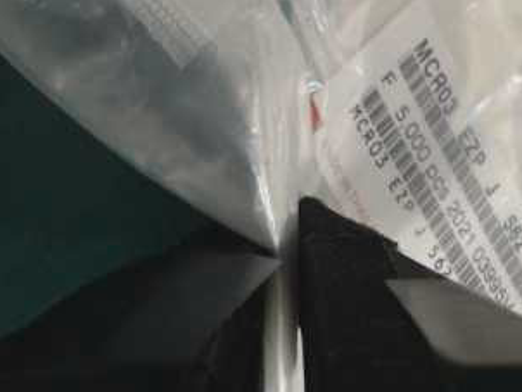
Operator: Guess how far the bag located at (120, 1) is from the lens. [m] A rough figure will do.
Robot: Estimated at 0.14 meters.
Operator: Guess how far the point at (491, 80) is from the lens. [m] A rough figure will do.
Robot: Estimated at 0.17 meters.
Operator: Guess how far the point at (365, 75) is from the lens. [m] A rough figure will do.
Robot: Estimated at 0.16 meters.
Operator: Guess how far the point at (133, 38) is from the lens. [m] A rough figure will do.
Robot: Estimated at 0.15 meters.
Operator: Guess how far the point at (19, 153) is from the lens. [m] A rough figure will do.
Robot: Estimated at 0.13 meters.
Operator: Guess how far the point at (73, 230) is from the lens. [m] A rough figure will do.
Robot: Estimated at 0.13 meters.
